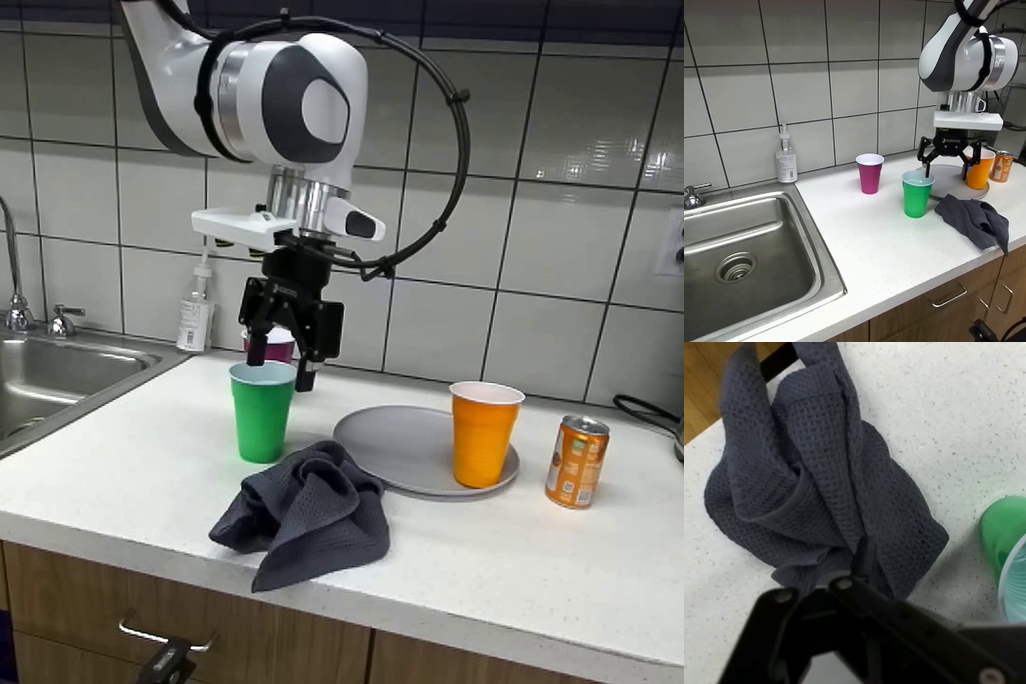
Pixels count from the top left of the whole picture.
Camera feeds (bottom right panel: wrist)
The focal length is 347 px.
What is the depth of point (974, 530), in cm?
29.8
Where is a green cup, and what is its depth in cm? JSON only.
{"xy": [1025, 520], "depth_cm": 19.6}
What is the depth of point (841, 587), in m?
0.11
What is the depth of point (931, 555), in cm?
26.7
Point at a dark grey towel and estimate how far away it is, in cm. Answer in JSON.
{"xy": [821, 461], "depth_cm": 20.4}
